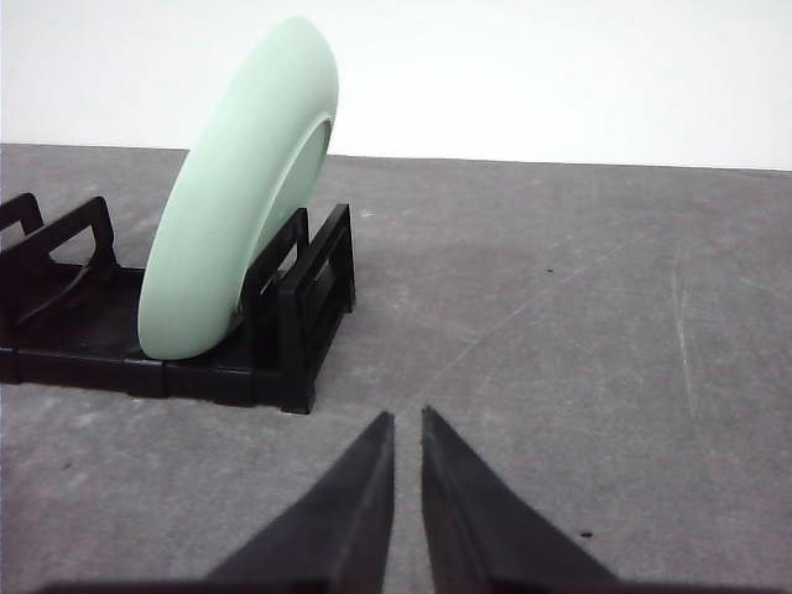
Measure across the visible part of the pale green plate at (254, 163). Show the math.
True span ≈ 17.5 cm
Opposite edges: (144, 351), (326, 45)
Span in pixels = sqrt((326 - 144)^2 + (351 - 45)^2) = 356 px
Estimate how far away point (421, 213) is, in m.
0.556
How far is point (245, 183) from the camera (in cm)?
23.4
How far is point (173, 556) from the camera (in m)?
0.235
